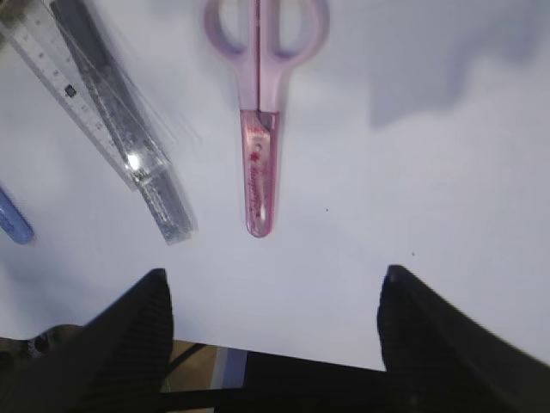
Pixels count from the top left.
**how far ahead along the gripper direction is the pink scissors near (260,129)**
I'd say 0.095 m.

**how far sideways is the pink scissors near (260,129) from the tool tip**
0.004 m to the left, approximately.

**Determine the vertical component, in the gripper camera image, of the pink scissors near (260,129)'s offset from the gripper's pointing line.**
0.017 m up.

